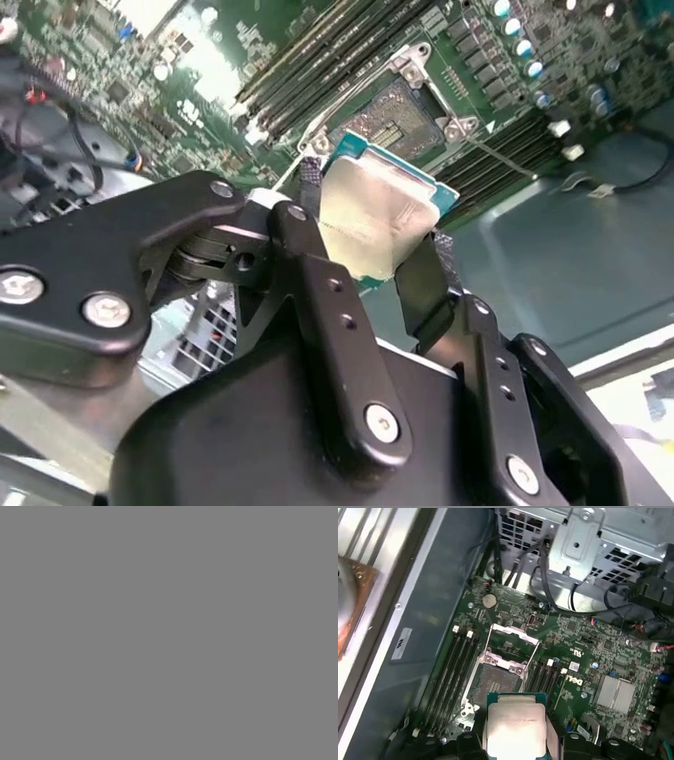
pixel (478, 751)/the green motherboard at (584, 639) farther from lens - the green motherboard at (584, 639)
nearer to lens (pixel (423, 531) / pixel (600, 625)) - pixel (423, 531)
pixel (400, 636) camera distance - 18.0 centimetres
